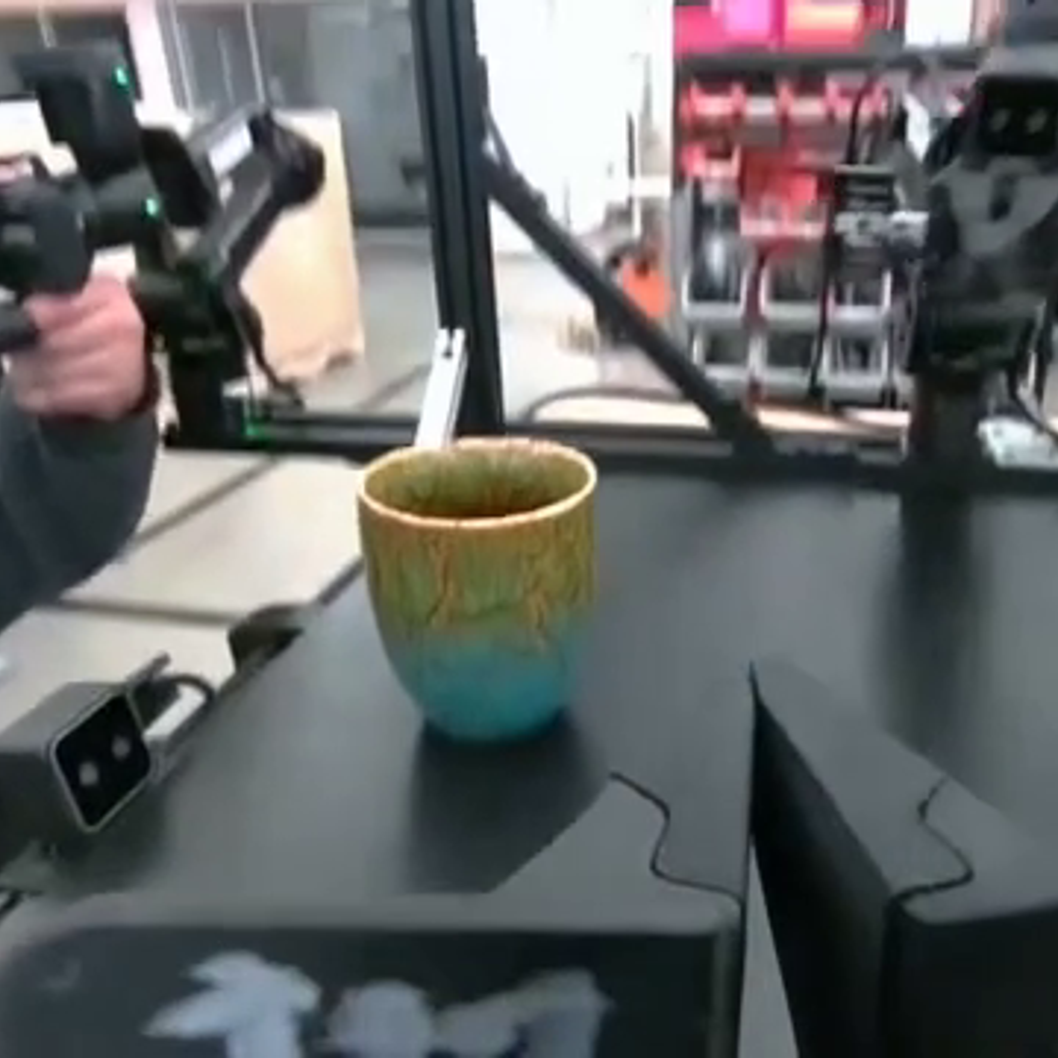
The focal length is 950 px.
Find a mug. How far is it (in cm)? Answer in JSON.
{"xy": [477, 583], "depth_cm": 36.3}
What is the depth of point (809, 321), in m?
2.195
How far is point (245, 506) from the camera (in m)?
2.794
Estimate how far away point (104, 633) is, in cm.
211.9
